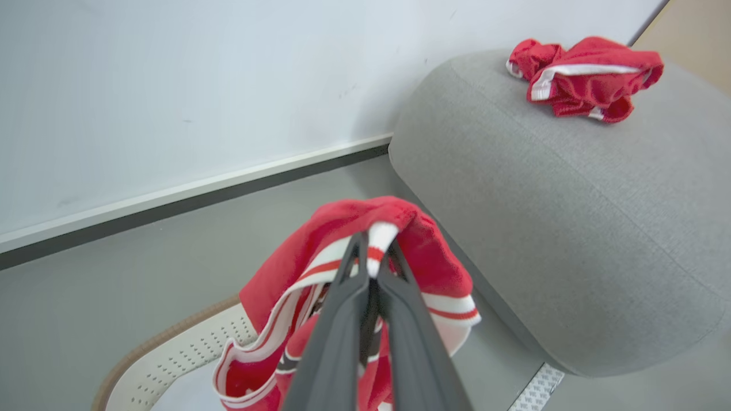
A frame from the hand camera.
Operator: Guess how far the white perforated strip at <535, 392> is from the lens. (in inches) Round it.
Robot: about 19 inches
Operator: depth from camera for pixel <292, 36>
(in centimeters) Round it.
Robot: about 43 centimeters
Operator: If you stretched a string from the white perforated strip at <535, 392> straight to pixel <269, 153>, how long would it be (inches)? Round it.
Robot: about 27 inches
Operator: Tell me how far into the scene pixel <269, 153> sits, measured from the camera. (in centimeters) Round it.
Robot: about 58 centimeters
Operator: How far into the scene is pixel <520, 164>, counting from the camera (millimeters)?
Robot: about 394 millimeters
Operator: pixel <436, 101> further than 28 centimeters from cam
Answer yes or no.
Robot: yes
